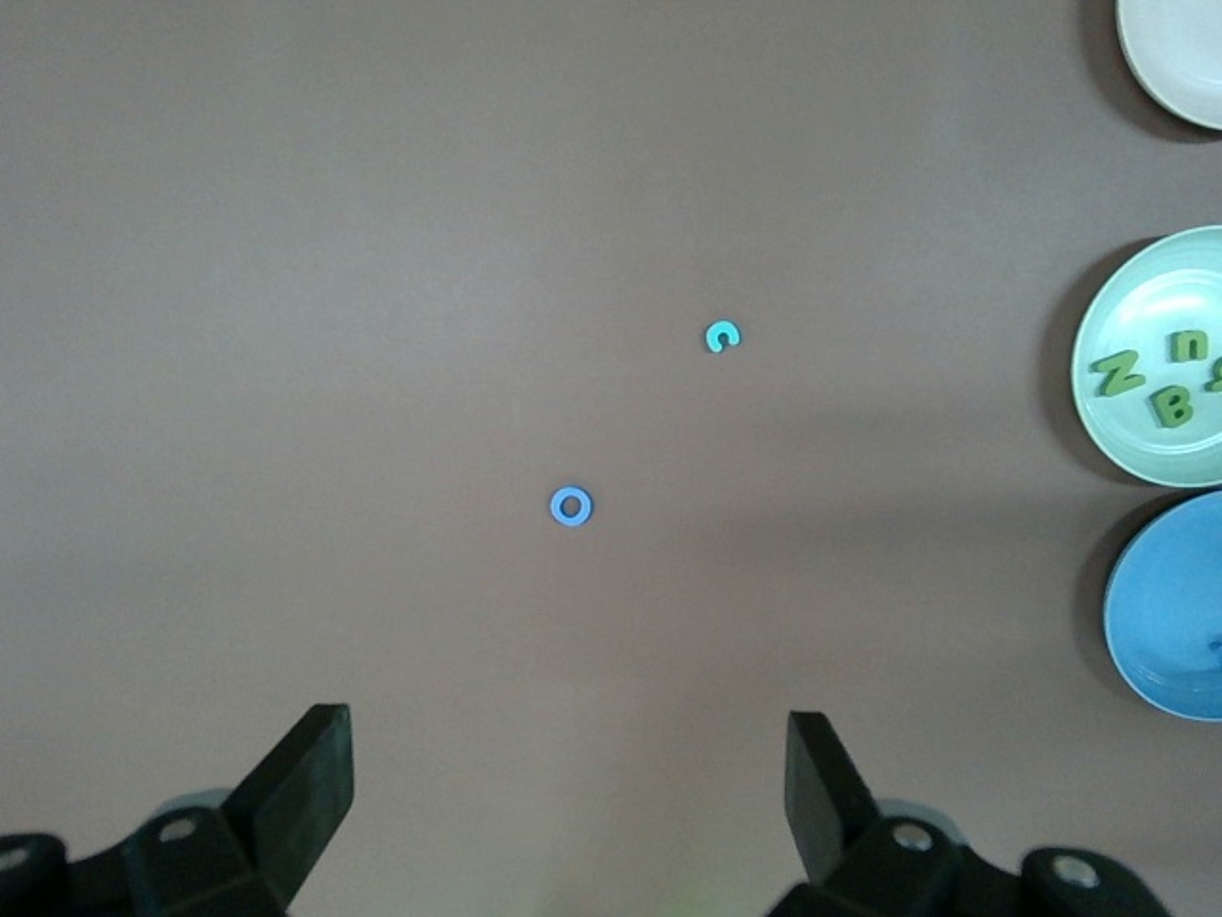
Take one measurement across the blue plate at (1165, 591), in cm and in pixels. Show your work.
True size ≈ 16.4 cm
Edge pixels: (1162, 516), (1162, 707)
Size in pixels = 707 - 516 = 191 px
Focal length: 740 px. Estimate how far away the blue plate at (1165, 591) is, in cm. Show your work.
Depth = focal length * true size / size in pixels = 740 * 16.4 / 191 = 63.5 cm
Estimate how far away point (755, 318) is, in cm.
58.7
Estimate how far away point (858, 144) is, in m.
0.56
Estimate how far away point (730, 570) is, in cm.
62.1
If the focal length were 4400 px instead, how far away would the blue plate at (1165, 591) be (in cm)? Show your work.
Depth = focal length * true size / size in pixels = 4400 * 16.4 / 191 = 377.8 cm
